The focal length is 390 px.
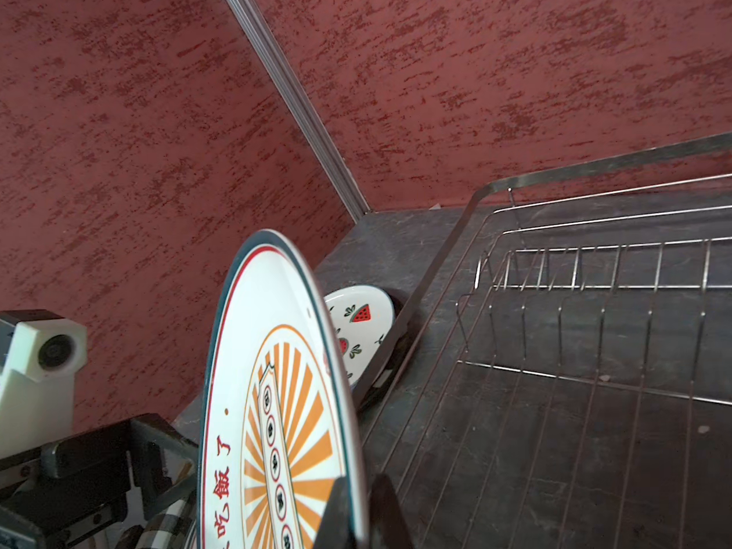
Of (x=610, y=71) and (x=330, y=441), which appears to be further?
(x=610, y=71)

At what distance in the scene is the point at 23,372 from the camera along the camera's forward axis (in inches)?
8.86

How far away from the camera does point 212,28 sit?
72.8cm

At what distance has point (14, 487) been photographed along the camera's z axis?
0.22 meters

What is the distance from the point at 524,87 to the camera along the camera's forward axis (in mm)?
529

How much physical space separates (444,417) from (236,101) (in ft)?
2.20

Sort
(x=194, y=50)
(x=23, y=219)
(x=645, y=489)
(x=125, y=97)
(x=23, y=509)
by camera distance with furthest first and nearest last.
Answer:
(x=194, y=50), (x=125, y=97), (x=23, y=219), (x=645, y=489), (x=23, y=509)

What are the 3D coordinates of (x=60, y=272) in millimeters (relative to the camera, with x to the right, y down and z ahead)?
(-485, -3, 606)

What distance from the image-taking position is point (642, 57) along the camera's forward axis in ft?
1.41

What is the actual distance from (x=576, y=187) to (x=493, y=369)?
321 millimetres

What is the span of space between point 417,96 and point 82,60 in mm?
534

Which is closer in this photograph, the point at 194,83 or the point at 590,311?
the point at 590,311

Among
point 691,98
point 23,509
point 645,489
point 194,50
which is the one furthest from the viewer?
point 194,50

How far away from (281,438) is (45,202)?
65.5 cm

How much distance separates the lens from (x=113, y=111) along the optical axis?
2.087 ft

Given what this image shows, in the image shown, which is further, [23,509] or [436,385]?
[436,385]

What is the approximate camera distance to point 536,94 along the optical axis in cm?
52.6

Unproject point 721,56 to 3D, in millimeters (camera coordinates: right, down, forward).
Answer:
(347, -199, 392)

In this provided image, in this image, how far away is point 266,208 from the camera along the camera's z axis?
32.37 inches

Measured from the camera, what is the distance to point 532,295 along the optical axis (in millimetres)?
471

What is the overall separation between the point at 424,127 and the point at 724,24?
38.7cm

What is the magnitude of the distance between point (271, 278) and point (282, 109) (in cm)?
76.0

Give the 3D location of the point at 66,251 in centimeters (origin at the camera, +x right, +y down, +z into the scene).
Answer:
(-47.8, -3.4, 60.9)
